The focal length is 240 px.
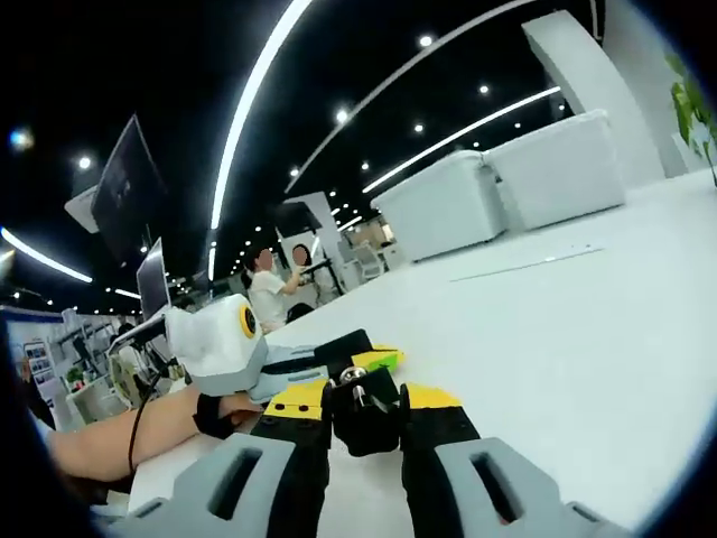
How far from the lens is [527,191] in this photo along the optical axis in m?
0.504

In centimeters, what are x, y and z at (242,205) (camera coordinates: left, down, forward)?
(259.6, -130.8, 421.7)

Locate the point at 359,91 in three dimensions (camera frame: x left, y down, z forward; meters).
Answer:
(0.144, -2.448, 2.572)

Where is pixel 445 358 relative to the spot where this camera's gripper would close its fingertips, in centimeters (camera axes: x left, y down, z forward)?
(-5.8, 2.5, 6.9)

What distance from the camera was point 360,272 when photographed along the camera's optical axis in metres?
3.712

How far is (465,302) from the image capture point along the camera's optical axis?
1.000 feet

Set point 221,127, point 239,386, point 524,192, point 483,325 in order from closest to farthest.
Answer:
1. point 239,386
2. point 483,325
3. point 524,192
4. point 221,127

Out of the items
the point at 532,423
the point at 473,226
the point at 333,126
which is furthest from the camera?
the point at 333,126

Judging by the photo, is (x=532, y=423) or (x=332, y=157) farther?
(x=332, y=157)

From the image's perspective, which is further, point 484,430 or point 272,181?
point 272,181

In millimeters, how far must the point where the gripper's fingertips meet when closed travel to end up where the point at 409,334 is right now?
163

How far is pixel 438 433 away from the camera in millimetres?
64

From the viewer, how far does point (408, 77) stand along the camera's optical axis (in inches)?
99.25

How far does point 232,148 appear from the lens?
2158 mm

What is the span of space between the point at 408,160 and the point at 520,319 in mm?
5093

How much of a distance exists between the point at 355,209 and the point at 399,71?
3.268 meters

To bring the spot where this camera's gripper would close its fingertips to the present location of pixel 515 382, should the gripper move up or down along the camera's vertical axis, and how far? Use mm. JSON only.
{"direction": "down", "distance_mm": 21}

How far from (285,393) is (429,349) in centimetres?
17.3

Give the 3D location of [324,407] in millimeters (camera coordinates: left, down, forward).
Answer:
(19, 57, 84)

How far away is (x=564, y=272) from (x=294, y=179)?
4690 mm

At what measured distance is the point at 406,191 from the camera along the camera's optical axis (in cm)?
75.3

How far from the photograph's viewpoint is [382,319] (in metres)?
0.384

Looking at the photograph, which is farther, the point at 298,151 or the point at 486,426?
the point at 298,151

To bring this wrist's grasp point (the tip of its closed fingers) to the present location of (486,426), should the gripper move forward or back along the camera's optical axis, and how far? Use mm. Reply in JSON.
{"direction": "back", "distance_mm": 26}

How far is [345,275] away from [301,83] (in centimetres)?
280.8

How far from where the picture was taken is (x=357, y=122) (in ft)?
11.129

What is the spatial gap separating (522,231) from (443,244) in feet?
0.905
